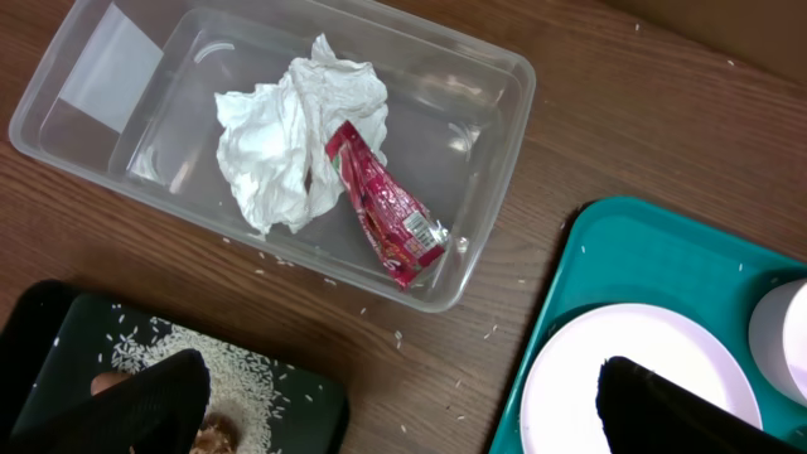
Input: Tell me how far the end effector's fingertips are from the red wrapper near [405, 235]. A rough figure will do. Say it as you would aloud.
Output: Twenty-five centimetres.
